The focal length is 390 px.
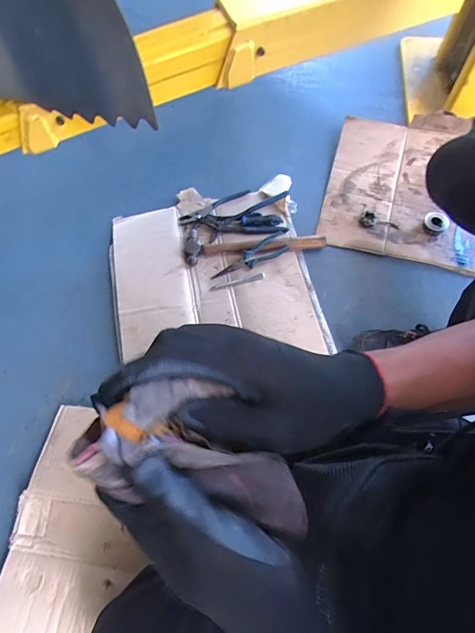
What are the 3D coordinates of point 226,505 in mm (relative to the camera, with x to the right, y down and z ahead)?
(-7, 115, 236)

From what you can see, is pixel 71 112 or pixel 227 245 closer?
pixel 71 112

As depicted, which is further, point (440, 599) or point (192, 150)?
point (192, 150)

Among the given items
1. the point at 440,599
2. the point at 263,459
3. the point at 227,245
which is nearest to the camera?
the point at 263,459

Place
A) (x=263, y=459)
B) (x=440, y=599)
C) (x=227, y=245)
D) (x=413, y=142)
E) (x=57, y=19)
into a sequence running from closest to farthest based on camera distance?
(x=263, y=459) < (x=440, y=599) < (x=57, y=19) < (x=227, y=245) < (x=413, y=142)

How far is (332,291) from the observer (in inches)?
36.05

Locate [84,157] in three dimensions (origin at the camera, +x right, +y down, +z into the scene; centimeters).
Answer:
(-42.3, -43.9, 107.3)

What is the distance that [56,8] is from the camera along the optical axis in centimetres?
47.4

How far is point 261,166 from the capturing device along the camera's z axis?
1194 mm

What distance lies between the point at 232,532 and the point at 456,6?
114.1cm

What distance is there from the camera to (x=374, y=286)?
92.9 centimetres

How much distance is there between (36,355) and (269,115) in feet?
2.984

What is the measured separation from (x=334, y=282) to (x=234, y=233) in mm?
275

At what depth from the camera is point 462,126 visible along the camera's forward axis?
3.407 ft

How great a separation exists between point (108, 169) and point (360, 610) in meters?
1.097

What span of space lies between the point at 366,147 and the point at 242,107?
367 millimetres

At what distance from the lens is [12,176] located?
110.4cm

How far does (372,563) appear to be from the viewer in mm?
330

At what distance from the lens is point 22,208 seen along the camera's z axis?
106.5 cm

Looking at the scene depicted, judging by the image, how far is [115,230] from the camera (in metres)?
0.995

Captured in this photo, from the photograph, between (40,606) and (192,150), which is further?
(192,150)

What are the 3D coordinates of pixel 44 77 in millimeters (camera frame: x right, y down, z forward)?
(-279, -345, 559)

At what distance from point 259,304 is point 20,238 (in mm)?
680
